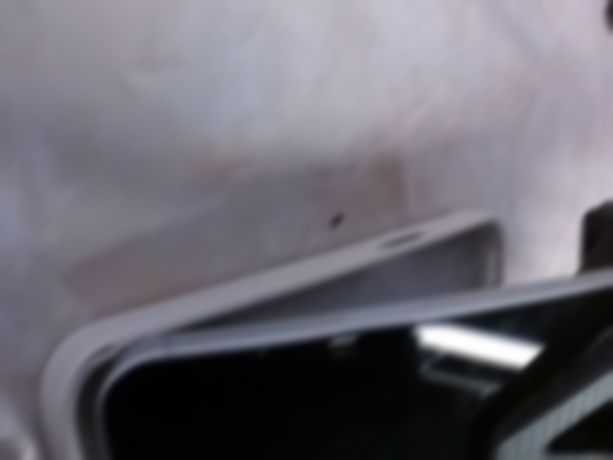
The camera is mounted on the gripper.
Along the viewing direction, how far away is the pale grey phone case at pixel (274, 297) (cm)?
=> Roughly 12.9cm from the viewpoint.
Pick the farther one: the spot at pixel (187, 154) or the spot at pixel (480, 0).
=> The spot at pixel (480, 0), it's more distant.
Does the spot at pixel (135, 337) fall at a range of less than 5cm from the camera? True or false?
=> False.
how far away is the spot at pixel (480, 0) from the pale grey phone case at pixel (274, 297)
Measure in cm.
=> My estimate is 13.2cm.
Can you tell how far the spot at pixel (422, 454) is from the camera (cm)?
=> 11.5cm from the camera.
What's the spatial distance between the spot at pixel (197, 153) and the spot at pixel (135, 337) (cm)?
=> ~3.9cm
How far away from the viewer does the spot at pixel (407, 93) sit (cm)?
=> About 16.1cm.
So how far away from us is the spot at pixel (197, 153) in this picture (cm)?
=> Its depth is about 11.5cm.
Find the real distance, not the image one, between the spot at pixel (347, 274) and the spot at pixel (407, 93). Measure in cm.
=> Somewhere around 5.7cm.
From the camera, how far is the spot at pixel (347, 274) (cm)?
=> The camera is 14.6cm from the spot at pixel (347, 274).
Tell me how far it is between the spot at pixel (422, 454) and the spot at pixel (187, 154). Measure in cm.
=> Straight line: 8.0cm.
